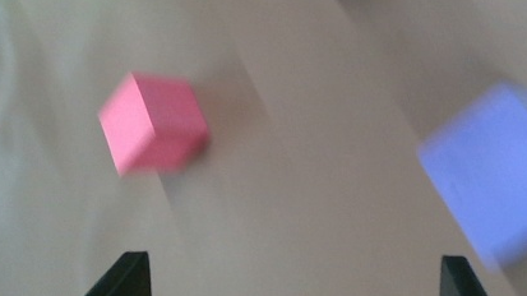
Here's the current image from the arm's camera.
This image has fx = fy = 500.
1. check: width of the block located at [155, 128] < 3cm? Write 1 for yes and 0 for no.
0
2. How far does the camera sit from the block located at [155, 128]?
388mm, roughly.
